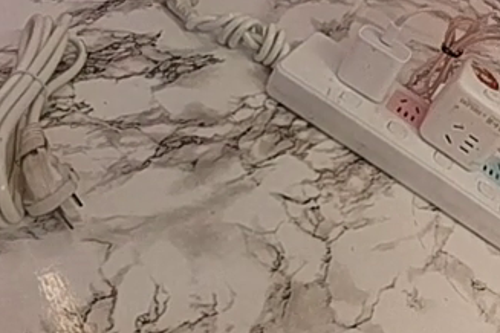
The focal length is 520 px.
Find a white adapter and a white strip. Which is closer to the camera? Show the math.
White adapter: pixel (471, 119), depth ≈ 37.3 cm
White strip: pixel (63, 310), depth ≈ 23.0 cm
Depths: 23.0 < 37.3
Closer to the camera: white strip
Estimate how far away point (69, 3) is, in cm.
38.1
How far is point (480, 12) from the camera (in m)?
0.716
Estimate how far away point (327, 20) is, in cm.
51.7
